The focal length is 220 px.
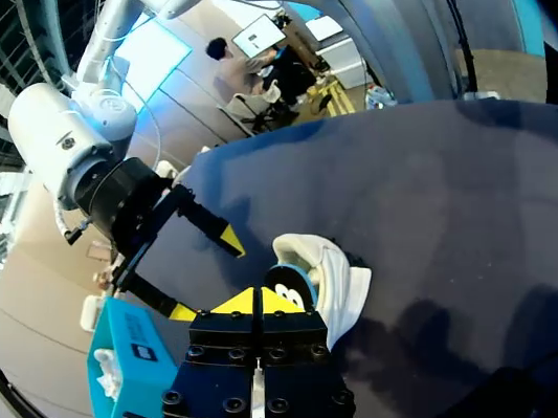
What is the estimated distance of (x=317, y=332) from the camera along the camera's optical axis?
0.077 metres

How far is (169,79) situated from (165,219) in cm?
207.6

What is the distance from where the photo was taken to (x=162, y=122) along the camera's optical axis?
1755mm

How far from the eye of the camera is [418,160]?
279mm

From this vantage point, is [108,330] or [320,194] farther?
[108,330]

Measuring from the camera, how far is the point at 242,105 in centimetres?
181.1

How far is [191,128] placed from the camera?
194.3cm

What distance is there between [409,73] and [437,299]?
0.621 meters

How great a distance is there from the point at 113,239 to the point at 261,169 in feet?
1.375

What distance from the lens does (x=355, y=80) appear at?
5.649 feet

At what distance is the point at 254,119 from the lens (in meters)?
2.206

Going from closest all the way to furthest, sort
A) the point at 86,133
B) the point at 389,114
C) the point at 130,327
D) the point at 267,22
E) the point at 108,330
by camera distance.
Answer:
the point at 86,133 → the point at 389,114 → the point at 130,327 → the point at 108,330 → the point at 267,22

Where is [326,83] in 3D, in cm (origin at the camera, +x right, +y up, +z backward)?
(55.8, 139.9, -216.8)

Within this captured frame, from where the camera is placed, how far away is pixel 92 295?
159.9 cm

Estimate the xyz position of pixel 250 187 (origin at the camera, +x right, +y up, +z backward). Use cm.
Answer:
(-6.8, 5.3, -52.8)

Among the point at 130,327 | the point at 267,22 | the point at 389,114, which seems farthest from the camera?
the point at 267,22

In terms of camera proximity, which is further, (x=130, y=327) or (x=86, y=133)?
(x=130, y=327)

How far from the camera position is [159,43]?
1204mm

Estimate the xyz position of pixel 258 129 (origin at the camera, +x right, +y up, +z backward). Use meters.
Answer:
(-0.220, 0.874, -2.321)

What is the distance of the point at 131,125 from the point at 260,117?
207.8 centimetres

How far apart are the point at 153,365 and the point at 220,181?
532mm

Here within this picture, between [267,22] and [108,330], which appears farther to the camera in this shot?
[267,22]

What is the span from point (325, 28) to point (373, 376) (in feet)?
7.450
